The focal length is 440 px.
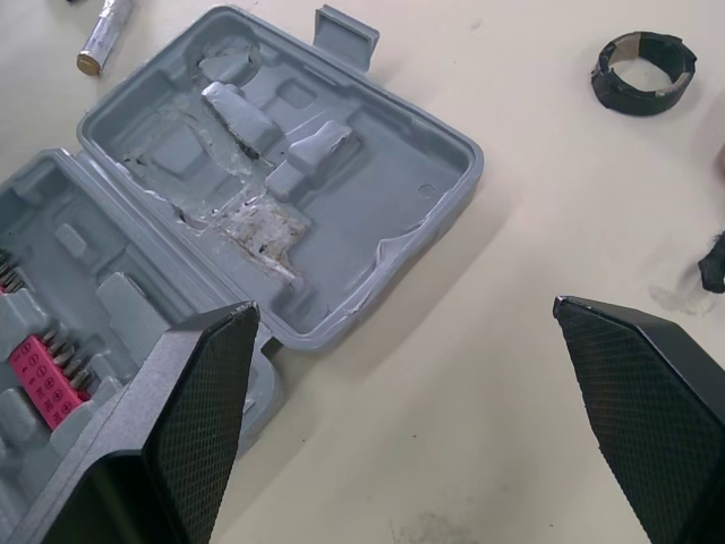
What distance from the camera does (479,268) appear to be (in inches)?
7.68

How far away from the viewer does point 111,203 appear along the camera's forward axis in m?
0.226

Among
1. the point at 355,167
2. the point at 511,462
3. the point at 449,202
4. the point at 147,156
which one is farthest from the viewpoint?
the point at 147,156

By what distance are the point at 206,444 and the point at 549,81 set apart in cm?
24.3

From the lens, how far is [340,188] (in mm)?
217

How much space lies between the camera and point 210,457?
72 millimetres

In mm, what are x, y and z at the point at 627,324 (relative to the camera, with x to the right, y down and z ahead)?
(45, 9, 76)

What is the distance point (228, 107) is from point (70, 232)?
10.7 cm

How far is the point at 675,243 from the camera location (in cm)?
19.2

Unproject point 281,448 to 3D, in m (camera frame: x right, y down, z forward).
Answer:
(-0.033, 0.071, 0.176)

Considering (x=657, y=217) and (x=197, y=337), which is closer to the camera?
(x=197, y=337)

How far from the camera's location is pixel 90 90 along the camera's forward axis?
0.294m

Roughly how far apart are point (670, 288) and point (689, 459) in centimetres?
14.9

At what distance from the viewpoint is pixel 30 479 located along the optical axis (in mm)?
183

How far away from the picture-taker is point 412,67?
25.4cm

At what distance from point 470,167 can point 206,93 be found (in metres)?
0.157

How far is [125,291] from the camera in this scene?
20.4 cm

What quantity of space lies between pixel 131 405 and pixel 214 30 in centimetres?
26.9

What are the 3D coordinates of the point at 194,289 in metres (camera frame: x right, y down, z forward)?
(-0.076, 0.009, 0.198)

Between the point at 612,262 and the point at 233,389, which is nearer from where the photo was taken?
the point at 233,389

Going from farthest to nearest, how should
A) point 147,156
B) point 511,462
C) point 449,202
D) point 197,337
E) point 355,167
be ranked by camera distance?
point 147,156, point 355,167, point 449,202, point 511,462, point 197,337

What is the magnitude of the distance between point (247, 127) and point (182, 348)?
7.57 inches

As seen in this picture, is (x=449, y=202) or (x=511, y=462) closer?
(x=511, y=462)
